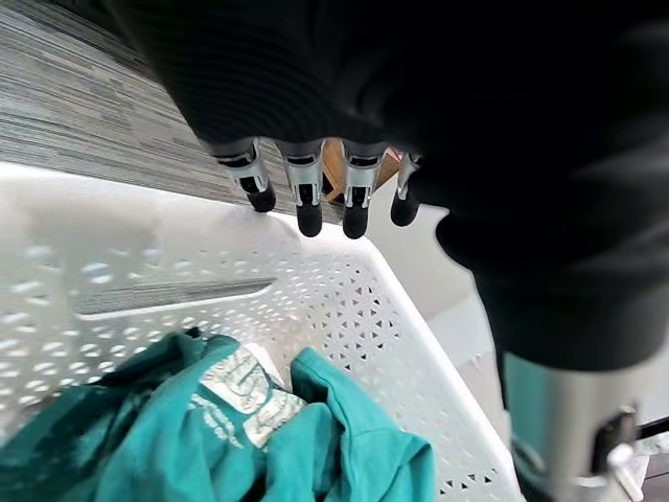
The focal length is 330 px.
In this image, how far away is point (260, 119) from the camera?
0.247 feet

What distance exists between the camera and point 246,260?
0.170 meters

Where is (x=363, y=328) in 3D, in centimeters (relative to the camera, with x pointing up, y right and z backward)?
(-4.6, 1.7, -25.5)

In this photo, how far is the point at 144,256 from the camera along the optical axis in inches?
4.95

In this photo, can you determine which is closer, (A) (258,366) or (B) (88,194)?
(B) (88,194)

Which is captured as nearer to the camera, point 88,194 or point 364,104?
point 364,104

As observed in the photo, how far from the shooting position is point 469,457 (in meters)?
0.227

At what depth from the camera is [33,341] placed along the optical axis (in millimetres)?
124

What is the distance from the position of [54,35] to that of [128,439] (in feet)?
3.782

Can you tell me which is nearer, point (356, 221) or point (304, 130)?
point (304, 130)

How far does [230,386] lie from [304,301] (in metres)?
0.086

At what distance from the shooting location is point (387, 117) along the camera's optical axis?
0.061 meters

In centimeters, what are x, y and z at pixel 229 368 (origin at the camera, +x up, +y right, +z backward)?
(-5.8, -6.6, -19.3)

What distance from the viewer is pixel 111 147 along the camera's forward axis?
792 millimetres

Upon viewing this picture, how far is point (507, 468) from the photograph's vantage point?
0.222m

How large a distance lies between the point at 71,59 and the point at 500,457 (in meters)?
1.202

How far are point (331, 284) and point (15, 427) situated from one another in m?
0.188
